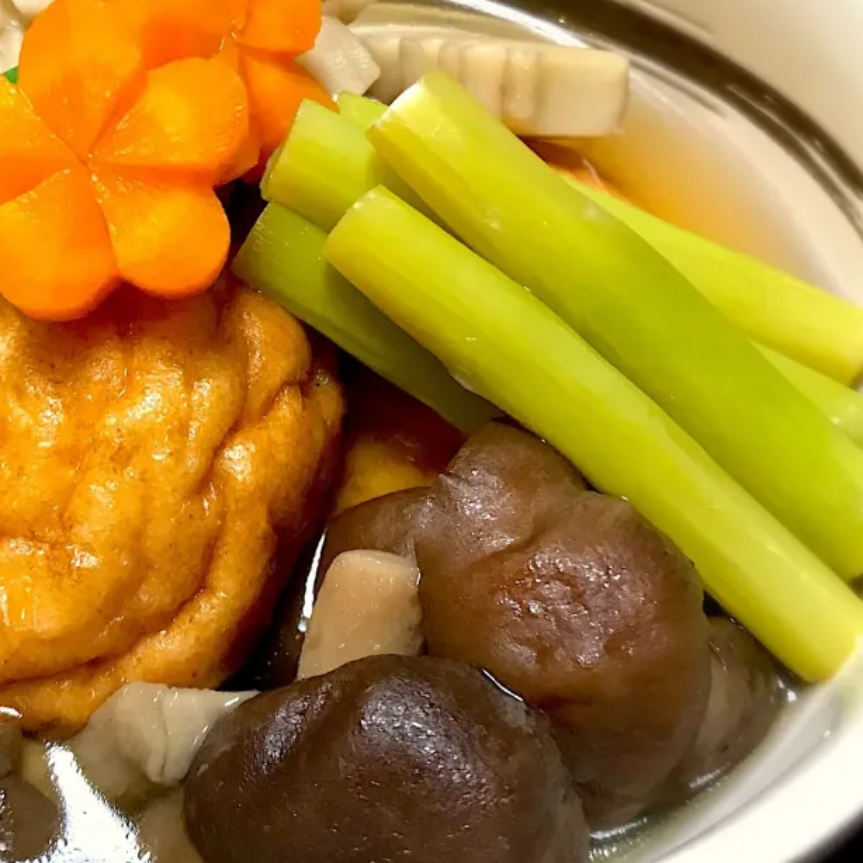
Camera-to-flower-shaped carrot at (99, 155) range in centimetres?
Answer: 19.1 centimeters
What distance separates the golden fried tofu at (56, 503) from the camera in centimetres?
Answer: 19.5 centimeters
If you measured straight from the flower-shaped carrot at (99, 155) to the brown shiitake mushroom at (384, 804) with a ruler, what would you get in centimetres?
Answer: 6.6 centimeters
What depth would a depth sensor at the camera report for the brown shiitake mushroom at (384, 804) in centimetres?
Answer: 17.2 centimeters
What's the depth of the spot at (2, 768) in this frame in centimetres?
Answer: 19.8 centimeters
